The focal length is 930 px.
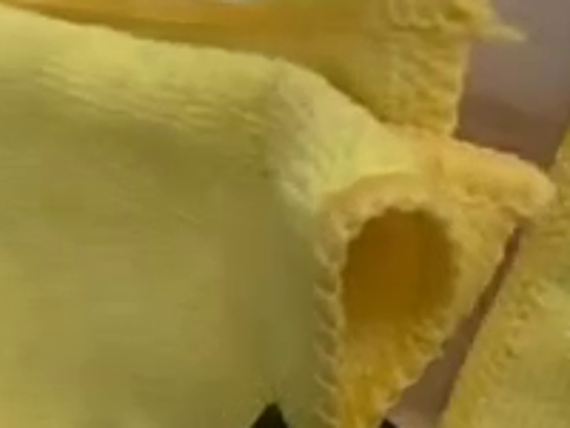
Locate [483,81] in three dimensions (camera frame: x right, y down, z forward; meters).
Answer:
(0.032, -0.022, 0.157)

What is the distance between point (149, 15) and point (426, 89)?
55 millimetres

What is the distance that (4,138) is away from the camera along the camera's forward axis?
0.518ft

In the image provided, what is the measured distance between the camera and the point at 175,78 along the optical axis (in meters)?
0.139

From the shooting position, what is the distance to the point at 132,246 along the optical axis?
0.152 m

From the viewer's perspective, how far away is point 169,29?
0.170 meters

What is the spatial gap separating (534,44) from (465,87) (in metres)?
0.013

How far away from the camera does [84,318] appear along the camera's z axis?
0.159 m

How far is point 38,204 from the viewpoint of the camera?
0.522ft

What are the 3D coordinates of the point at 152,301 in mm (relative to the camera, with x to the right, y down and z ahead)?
(-22, 15, 151)

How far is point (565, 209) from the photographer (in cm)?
15.1

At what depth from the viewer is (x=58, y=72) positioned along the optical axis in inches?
5.80

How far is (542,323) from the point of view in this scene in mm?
152

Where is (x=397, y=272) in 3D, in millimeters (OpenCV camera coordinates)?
(13, 7, 106)
